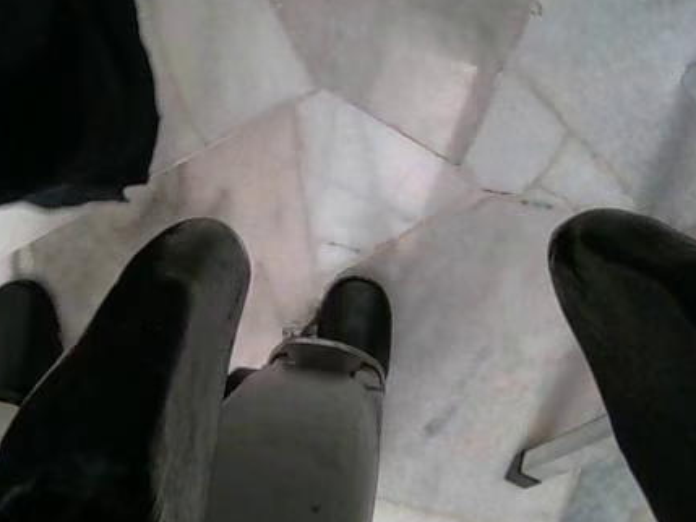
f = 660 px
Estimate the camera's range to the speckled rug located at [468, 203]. This image doesn't seem to have a speckled rug in it.
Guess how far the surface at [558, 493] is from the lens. 0.666 metres.
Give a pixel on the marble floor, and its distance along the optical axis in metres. [424, 21], 0.621 metres
